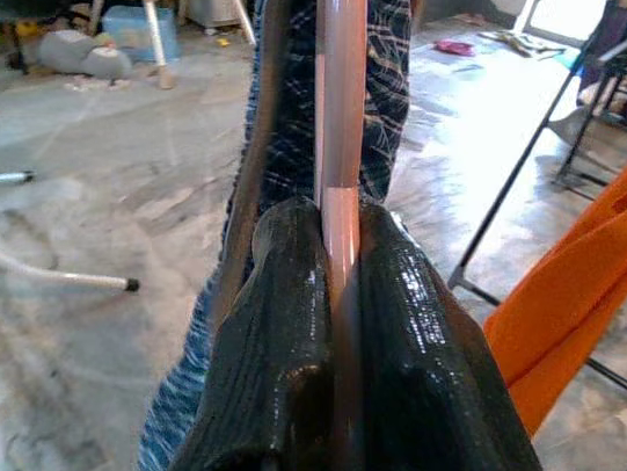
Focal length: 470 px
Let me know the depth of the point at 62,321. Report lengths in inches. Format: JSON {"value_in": 37.9}
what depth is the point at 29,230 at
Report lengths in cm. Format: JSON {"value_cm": 114.4}
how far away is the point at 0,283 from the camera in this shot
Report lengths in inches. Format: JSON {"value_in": 40.0}
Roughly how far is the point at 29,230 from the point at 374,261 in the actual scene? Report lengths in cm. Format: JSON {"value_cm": 128.7}
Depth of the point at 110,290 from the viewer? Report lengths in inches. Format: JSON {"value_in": 40.6}
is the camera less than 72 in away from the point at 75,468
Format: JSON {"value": true}
